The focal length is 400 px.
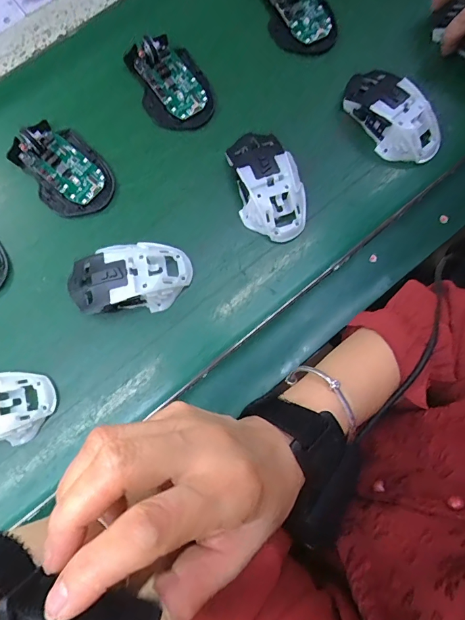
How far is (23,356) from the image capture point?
15.19 inches

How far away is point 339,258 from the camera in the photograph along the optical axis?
41.2 centimetres

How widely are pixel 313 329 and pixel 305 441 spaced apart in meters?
0.172

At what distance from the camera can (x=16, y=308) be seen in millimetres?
395

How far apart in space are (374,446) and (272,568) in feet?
0.463

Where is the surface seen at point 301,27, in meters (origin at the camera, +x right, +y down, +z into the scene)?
(0.077, -0.317, 0.449)

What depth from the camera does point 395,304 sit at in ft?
1.097

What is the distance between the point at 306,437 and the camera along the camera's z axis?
0.755 feet

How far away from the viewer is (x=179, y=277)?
0.390 meters

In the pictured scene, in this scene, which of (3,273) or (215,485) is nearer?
(215,485)

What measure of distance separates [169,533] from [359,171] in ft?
1.332

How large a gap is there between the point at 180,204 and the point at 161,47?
17.7cm

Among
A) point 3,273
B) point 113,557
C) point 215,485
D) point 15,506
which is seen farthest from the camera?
point 3,273

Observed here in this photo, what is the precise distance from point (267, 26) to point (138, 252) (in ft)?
0.990

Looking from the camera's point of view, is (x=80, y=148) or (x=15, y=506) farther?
(x=80, y=148)

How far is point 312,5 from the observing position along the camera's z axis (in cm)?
45.4

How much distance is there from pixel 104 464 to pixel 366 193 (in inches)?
15.14

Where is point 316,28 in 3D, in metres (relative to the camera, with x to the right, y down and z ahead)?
(0.094, -0.315, 0.448)

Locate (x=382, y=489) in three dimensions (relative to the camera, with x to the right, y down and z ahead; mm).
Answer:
(108, 130, 289)

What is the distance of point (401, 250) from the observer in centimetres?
40.8

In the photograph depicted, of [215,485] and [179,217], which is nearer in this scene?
[215,485]

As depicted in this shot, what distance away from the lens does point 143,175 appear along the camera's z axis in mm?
415

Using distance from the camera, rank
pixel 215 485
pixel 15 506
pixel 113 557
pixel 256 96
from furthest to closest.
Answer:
pixel 256 96
pixel 15 506
pixel 215 485
pixel 113 557
